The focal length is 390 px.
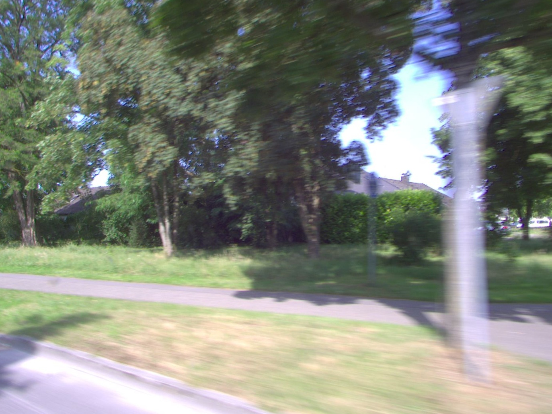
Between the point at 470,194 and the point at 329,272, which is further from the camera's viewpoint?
the point at 329,272

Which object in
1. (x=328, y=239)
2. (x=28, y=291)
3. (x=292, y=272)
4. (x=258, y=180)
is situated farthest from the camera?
(x=328, y=239)

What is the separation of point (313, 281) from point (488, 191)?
8.74 metres

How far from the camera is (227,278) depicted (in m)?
10.8

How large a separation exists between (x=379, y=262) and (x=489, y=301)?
248 inches

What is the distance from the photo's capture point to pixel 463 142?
357 centimetres

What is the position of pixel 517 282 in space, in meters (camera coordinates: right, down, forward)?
(5.50, 1.66, 9.25)

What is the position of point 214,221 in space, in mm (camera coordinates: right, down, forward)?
(-4040, 924, 25325)

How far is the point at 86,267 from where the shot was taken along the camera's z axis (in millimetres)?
13335

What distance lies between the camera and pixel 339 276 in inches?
420

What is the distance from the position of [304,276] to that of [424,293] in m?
3.08

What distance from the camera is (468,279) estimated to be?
162 inches

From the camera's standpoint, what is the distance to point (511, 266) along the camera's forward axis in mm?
10509

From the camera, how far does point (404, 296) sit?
323 inches

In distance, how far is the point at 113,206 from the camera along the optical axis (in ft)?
82.2

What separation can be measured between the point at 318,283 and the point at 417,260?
14.2ft

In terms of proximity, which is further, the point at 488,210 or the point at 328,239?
the point at 328,239

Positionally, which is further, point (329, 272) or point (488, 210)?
point (488, 210)

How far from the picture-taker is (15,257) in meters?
15.4

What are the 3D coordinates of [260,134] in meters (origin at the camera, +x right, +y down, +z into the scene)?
(-0.40, -1.67, 9.47)

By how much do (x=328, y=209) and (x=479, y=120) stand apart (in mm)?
21091

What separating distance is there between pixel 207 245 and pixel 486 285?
16779mm

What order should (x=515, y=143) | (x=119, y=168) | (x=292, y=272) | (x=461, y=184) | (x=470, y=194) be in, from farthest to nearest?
(x=515, y=143)
(x=119, y=168)
(x=292, y=272)
(x=461, y=184)
(x=470, y=194)
